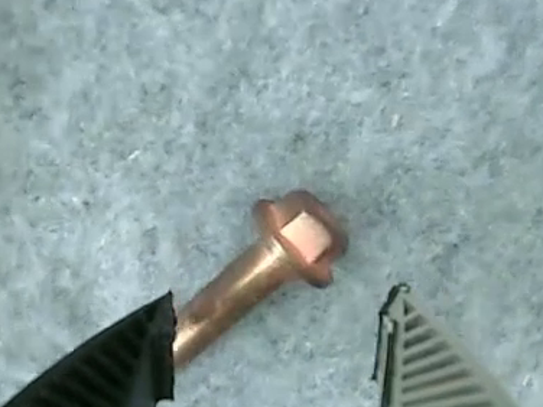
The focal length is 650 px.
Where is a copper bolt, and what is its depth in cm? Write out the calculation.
Position in the image: (277, 263)
Edge pixels: (184, 304), (335, 219)
Size in pixels = √((335 − 184)² + (304 − 219)²) = 173 px
Actual size ≈ 3.6 cm
Depth = focal length × actual size / size in pixels = 650 × 3.6 / 173 = 13.5 cm
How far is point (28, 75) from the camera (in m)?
0.111
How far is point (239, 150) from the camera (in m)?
0.122
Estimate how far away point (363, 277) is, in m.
0.140
